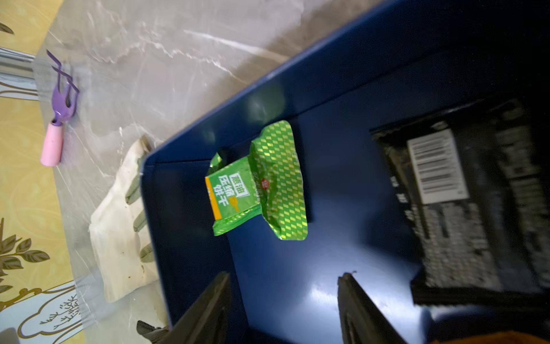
In the image from the wrist camera, what shift lines the gripper up on the green packet at (255, 187)? Left 1.6cm and up 2.6cm.
To aim at the black packet at (467, 158), where should the TCP go, across and up or down? Right 7.4cm and up 5.8cm.
How far must the jaws travel forward to reach the level of the black packet at (467, 158)? About 0.9cm.
Going 2cm along the direction the fingers point: short of the green packet at (255, 187) still? Yes.
